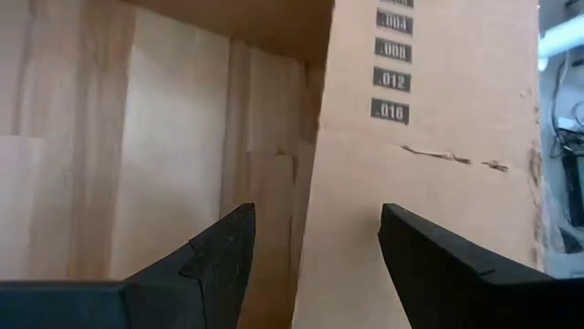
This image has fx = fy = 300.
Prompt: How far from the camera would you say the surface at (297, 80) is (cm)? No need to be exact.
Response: Depth: 25 cm.

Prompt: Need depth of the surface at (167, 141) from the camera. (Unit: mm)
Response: Approximately 203 mm.

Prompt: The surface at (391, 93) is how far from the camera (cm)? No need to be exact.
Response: Roughly 13 cm from the viewpoint.

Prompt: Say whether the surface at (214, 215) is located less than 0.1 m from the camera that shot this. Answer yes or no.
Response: no

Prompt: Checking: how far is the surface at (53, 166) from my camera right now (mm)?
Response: That's 176 mm.

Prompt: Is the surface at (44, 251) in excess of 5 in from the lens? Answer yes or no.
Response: yes

